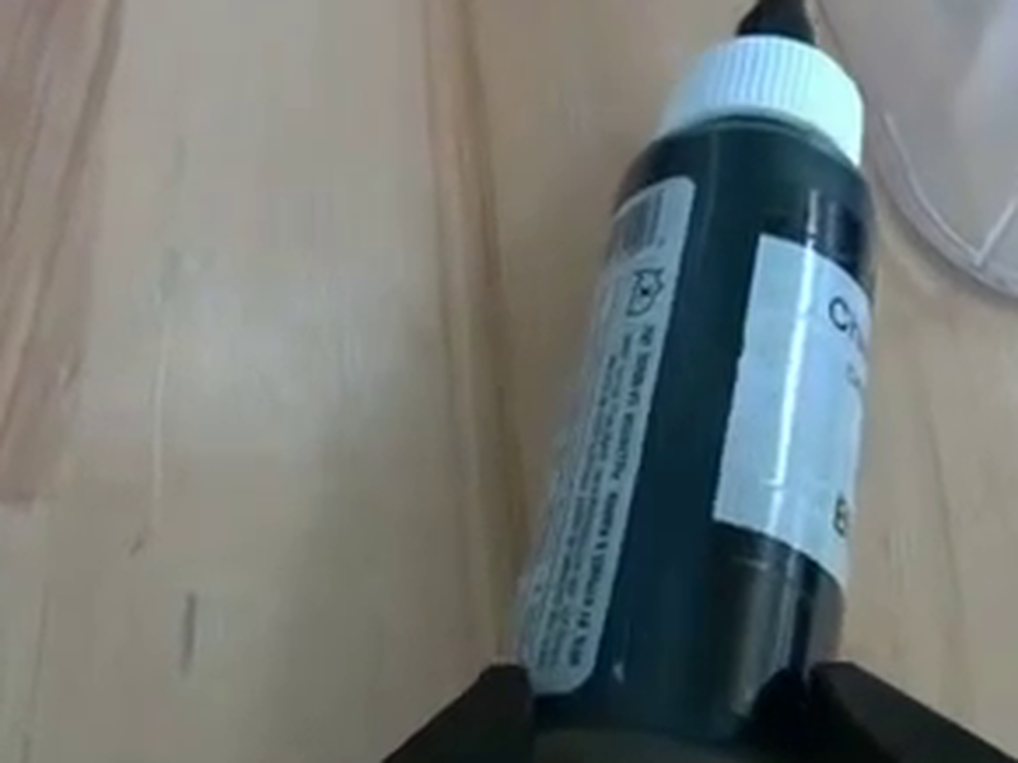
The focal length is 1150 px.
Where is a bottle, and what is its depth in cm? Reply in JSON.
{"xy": [687, 561], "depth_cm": 10.8}
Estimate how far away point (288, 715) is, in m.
0.132
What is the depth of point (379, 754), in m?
0.131
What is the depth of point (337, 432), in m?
0.148
